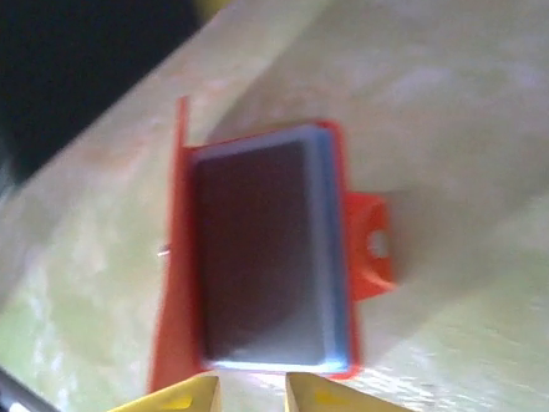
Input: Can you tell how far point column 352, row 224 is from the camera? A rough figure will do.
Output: 0.19 m
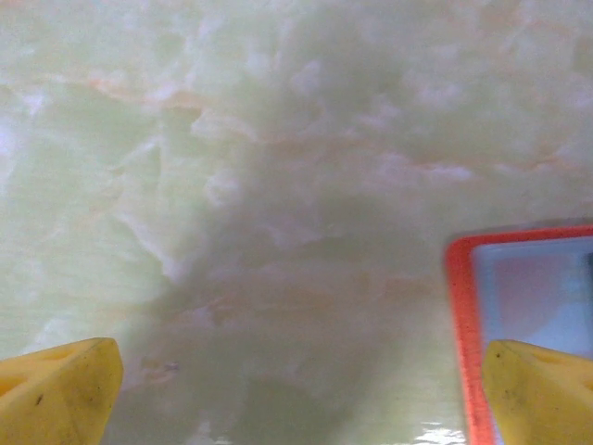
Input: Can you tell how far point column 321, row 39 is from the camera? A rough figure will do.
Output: 0.14 m
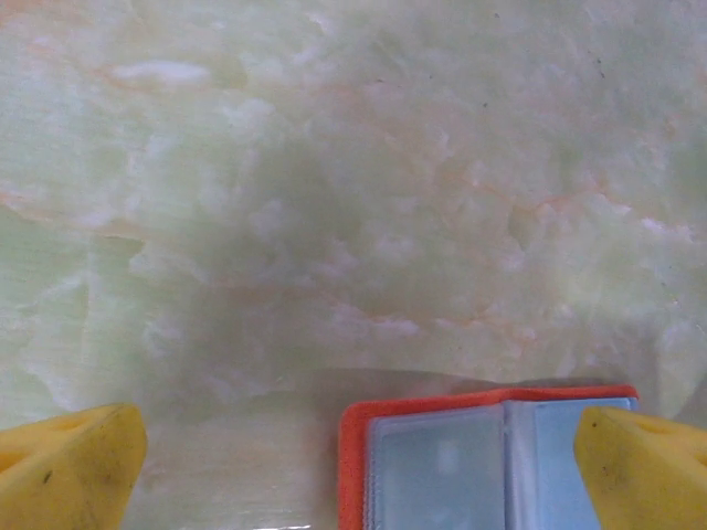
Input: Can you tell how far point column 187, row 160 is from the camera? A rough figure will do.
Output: 0.15 m
